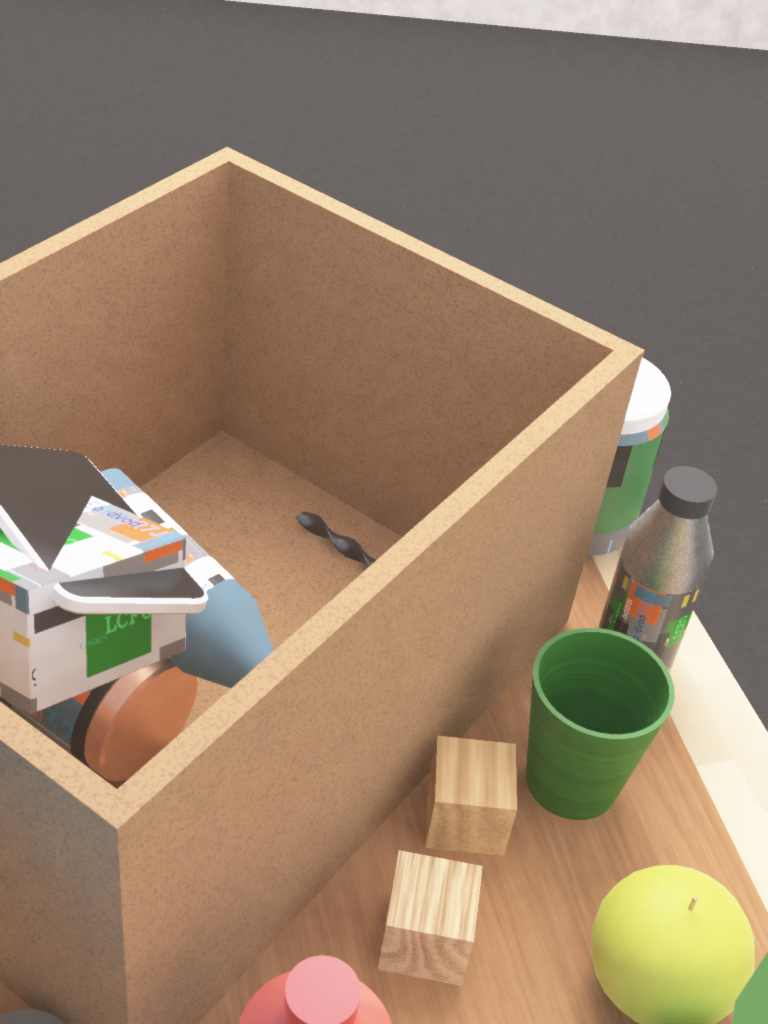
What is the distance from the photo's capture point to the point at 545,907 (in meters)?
0.747

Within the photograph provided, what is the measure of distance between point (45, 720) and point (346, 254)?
32.4 centimetres

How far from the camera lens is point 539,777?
2.553ft

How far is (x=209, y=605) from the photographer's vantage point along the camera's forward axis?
718 mm

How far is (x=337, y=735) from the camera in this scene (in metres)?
0.645

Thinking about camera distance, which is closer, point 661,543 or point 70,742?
point 70,742

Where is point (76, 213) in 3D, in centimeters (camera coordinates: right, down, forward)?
(-59.0, -57.2, 265.7)

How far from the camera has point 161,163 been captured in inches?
111.15

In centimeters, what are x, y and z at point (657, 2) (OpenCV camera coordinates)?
(67.8, -126.4, 343.8)

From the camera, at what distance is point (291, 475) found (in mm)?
974

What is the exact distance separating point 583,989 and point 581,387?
31.1 centimetres

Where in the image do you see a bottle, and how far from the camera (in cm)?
[664, 565], 78.6 cm

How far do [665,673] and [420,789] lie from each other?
155 mm

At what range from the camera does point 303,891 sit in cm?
71.7

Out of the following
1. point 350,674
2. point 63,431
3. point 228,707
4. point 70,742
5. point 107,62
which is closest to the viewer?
point 228,707

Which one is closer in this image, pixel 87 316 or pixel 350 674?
pixel 350 674

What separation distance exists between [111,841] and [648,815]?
0.385m

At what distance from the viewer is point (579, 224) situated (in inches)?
110.75
